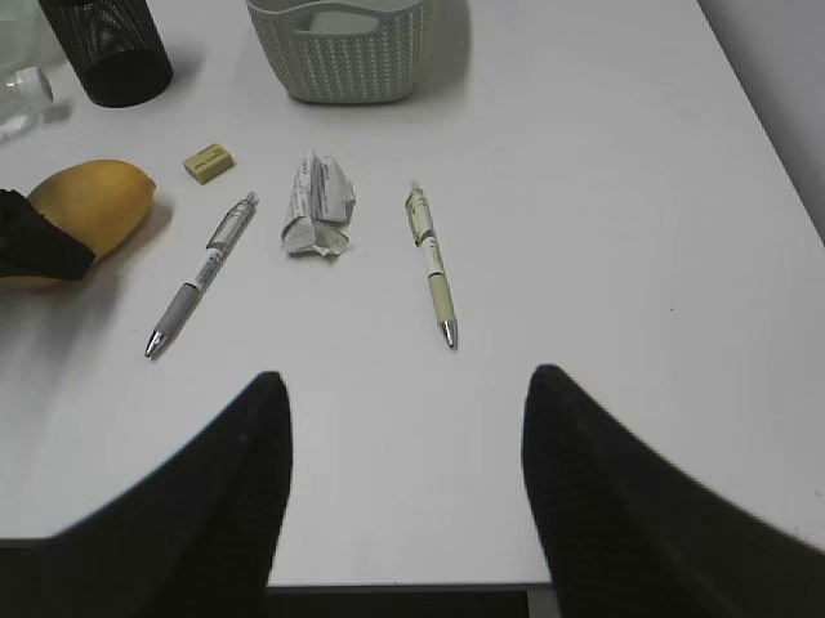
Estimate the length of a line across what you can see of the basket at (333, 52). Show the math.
Real size ≈ 12.8 cm
Opposite edges: (264, 52), (426, 52)
Apparent size = 426 − 264 = 162 px
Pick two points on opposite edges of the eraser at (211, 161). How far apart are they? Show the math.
Real size ≈ 3.3 cm
Opposite edges: (190, 174), (227, 152)
Apparent size = √((227 − 190)² + (174 − 152)²) = 43 px
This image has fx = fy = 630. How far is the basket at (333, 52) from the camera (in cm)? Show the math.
Depth = focal length × real size / apparent size = 630 × 12.8 / 162 = 49.8 cm
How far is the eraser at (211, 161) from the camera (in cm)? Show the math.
Depth = focal length × real size / apparent size = 630 × 3.3 / 43 = 48.3 cm
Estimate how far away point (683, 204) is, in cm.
45.7
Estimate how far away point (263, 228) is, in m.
0.46
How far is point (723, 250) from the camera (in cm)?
43.1
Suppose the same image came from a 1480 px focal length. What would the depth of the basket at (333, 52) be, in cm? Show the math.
Depth = focal length × real size / apparent size = 1480 × 12.8 / 162 = 116.9 cm
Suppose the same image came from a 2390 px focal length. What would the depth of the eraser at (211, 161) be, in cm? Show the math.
Depth = focal length × real size / apparent size = 2390 × 3.3 / 43 = 183.4 cm
